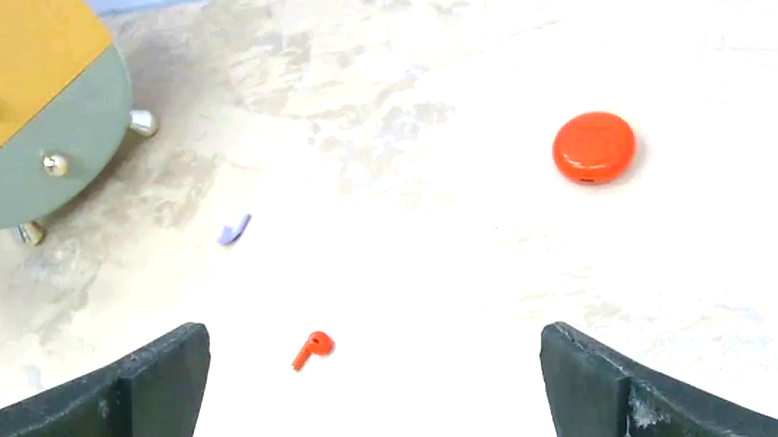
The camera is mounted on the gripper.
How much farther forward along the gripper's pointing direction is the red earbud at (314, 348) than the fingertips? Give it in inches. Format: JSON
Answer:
{"answer_in": 4.5}
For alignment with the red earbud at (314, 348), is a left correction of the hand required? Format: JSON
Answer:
{"answer": true}
